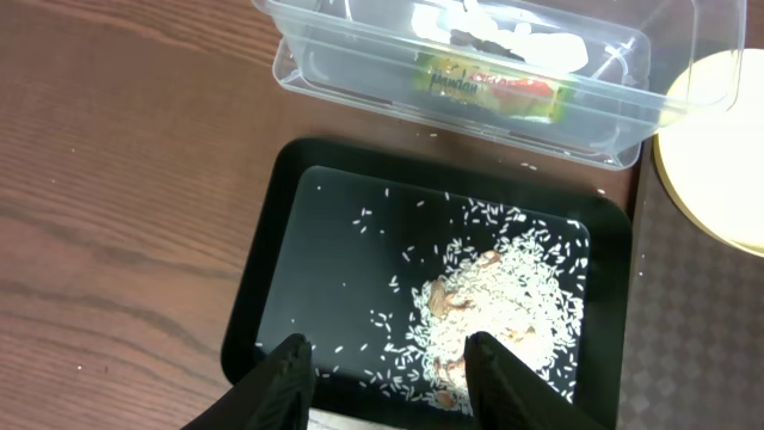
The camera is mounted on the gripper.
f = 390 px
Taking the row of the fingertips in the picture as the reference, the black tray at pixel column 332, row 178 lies above it.
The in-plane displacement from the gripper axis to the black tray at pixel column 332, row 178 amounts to 0.044 m left and 0.044 m down.
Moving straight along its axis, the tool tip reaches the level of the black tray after 0.238 m.
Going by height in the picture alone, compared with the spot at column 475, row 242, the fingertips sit lower.
